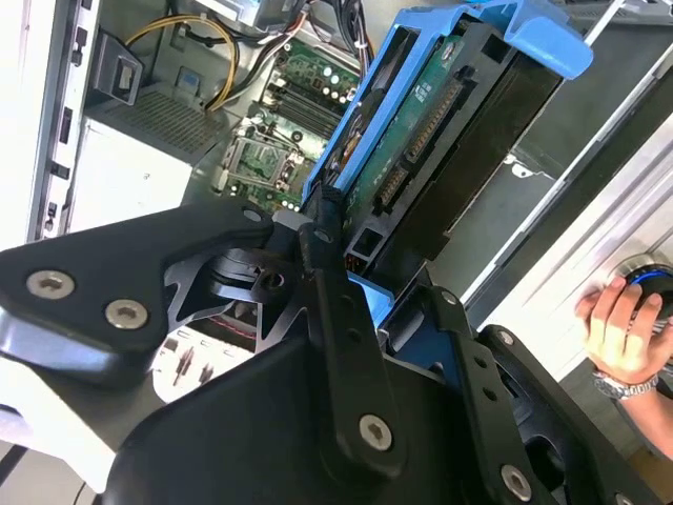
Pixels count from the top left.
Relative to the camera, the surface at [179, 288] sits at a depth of 3.8 inches.
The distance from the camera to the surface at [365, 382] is 2.9 inches.
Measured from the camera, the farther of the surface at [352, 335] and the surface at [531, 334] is the surface at [531, 334].
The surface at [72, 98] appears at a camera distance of 10.8 inches.
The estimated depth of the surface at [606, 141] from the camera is 10.5 inches.
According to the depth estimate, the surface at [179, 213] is 3.9 inches from the camera.
